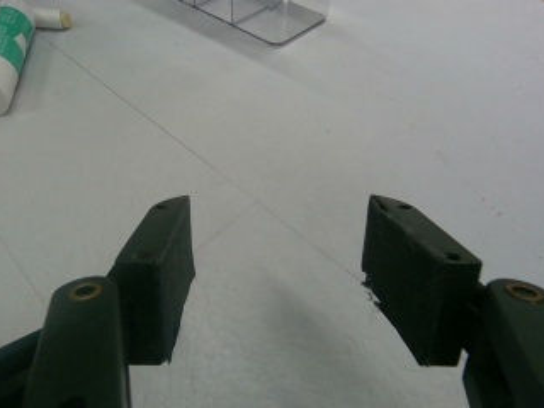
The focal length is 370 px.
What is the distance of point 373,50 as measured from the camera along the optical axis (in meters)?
0.250

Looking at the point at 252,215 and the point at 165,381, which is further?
the point at 252,215

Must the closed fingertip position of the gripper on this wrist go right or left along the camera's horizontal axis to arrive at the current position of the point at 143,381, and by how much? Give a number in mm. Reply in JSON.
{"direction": "left", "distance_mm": 44}

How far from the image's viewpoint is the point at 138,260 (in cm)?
6.8

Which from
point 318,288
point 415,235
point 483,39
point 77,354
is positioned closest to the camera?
point 77,354

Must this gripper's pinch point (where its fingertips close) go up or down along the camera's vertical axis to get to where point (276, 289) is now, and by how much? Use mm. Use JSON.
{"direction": "down", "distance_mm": 27}

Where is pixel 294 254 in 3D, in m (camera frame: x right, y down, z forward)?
(0.009, 0.021, 0.153)

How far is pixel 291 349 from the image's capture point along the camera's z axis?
13.0 cm

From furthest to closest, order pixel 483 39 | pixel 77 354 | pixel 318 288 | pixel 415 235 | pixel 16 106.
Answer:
pixel 483 39, pixel 16 106, pixel 318 288, pixel 415 235, pixel 77 354

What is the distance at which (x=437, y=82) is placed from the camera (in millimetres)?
231

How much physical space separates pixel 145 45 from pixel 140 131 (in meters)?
0.089

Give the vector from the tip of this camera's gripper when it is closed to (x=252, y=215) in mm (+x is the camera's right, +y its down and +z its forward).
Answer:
(-10, -1, 51)

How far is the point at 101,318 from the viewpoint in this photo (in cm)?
5.8

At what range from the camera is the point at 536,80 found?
0.236 metres

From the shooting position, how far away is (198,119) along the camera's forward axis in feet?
0.661

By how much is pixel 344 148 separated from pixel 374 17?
0.145 meters

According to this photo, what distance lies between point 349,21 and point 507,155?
149mm

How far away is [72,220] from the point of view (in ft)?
0.516

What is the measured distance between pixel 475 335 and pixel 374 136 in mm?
142

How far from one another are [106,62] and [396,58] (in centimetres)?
18.9

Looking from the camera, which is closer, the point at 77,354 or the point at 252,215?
the point at 77,354

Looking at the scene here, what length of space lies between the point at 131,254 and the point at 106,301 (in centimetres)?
1.1

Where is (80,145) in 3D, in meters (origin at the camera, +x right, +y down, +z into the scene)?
(-0.100, -0.031, 0.186)

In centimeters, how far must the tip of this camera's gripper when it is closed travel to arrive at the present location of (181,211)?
3.3

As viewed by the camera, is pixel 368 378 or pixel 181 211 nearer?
pixel 181 211

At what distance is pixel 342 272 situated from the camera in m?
0.149

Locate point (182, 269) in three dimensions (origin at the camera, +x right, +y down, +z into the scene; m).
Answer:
(-0.021, 0.016, 0.086)
